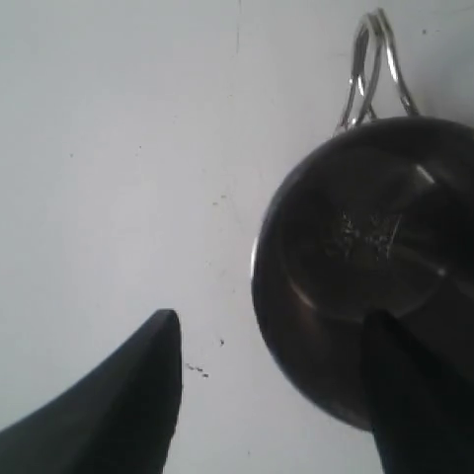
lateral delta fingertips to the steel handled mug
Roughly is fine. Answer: Something like 6 centimetres to the right.
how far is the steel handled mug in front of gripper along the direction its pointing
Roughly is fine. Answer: That'd be 8 centimetres.
